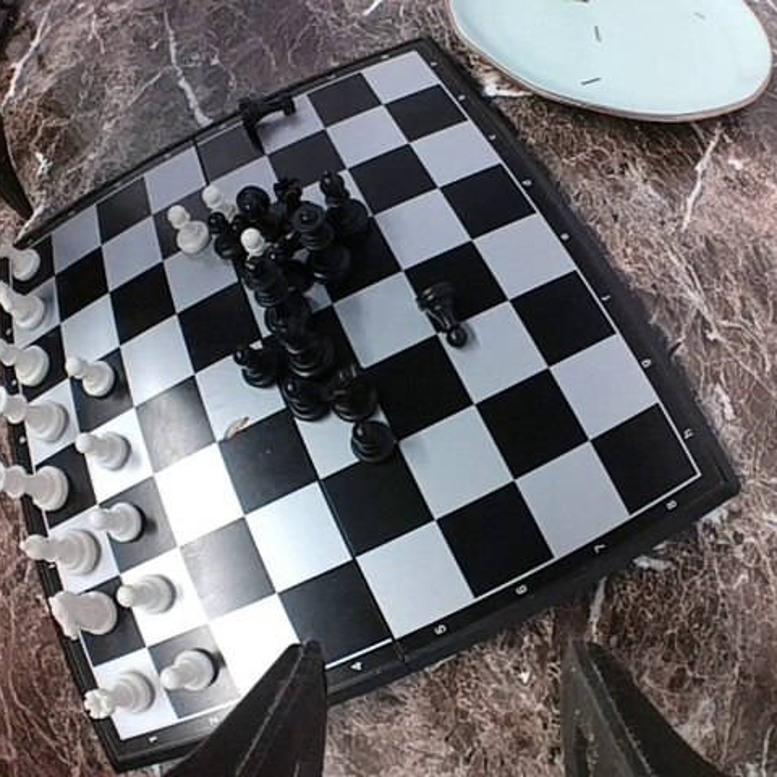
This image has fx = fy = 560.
- the small white pawn at (130,695) from fingertips, gripper axes: Left: 119 millimeters, down: 90 millimeters, forward: 38 millimeters.
- the board at (559,452) separation from fingertips: 116 millimeters.
